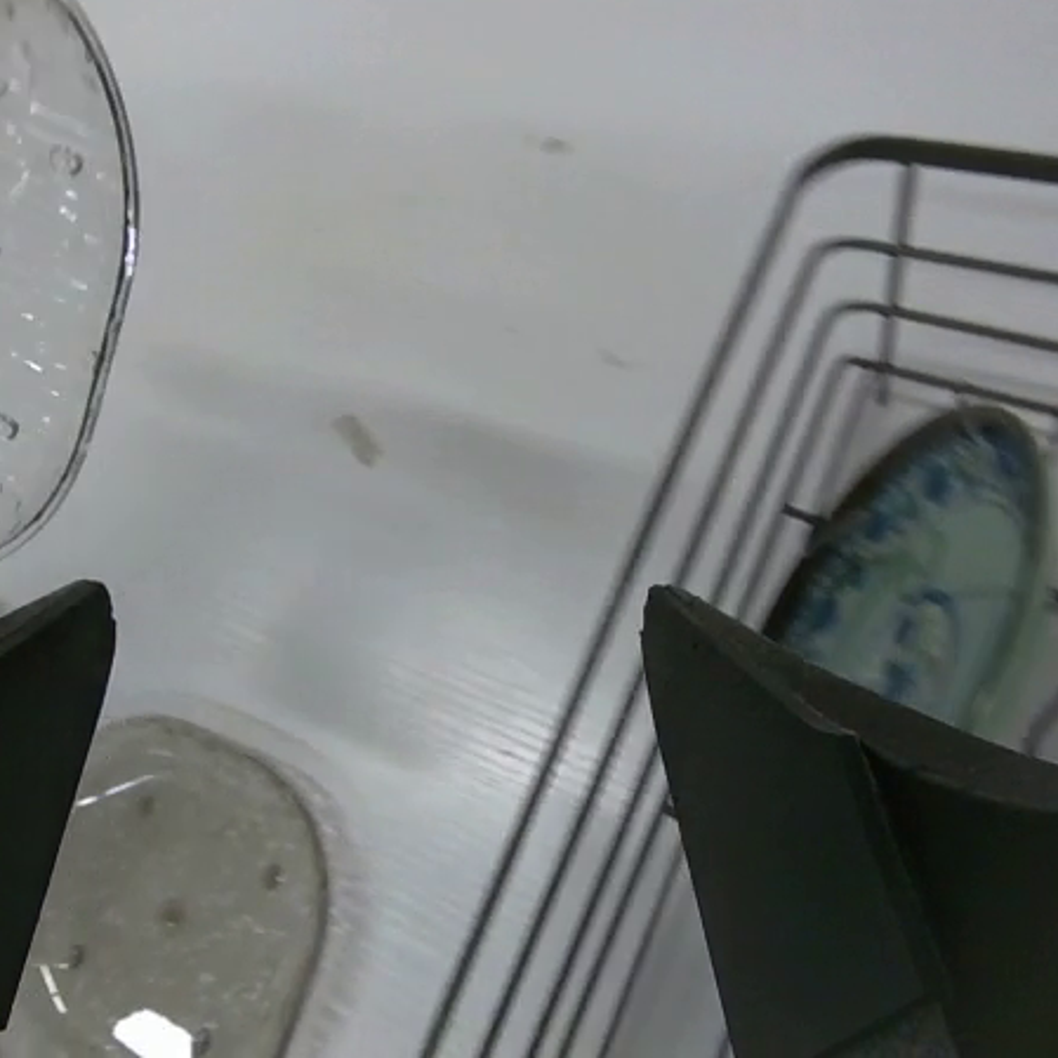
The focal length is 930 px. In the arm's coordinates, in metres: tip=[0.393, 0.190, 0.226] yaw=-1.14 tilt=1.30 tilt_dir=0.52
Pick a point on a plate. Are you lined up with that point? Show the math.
Plate: at (915, 597)
Where the gripper would land if lowered vertically: (588, 760)
Offset right in the picture ≈ 0.102 m
Offset up in the picture ≈ 0.029 m
Picture right, in the arm's axes = (cos(yaw), sin(yaw)) = (cos(-1.14), sin(-1.14)) = (0.418, -0.909)
Picture up, in the arm's axes = (-sin(yaw), cos(yaw)) = (0.909, 0.418)
Move = offset right × picture right + offset up × picture up = 0.102 × (0.418, -0.909) + 0.029 × (0.909, 0.418) = (0.069, -0.081) m
Target = tip + move = (0.393, 0.190) + (0.069, -0.081) = (0.462, 0.109) m
Length of the move = √(0.069² + (-0.081)²) = 0.106 m
Lined up (within 0.02 m)? 0.106 ≥ 0.02, so no
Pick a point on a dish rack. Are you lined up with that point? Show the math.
Dish rack: at (957, 234)
Where the gripper would land if lowered vertically: (588, 760)
Offset right in the picture ≈ 0.158 m
Offset up in the picture ≈ 0.187 m
Picture right, in the arm's axes = (cos(yaw), sin(yaw)) = (cos(-1.14), sin(-1.14)) = (0.418, -0.909)
Picture up, in the arm's axes = (-sin(yaw), cos(yaw)) = (0.909, 0.418)
Move = offset right × picture right + offset up × picture up = 0.158 × (0.418, -0.909) + 0.187 × (0.909, 0.418) = (0.236, -0.065) m
Target = tip + move = (0.393, 0.190) + (0.236, -0.065) = (0.629, 0.125) m
Length of the move = √(0.236² + (-0.065)²) = 0.245 m
Lined up (within 0.02 m)? 0.245 ≥ 0.02, so no
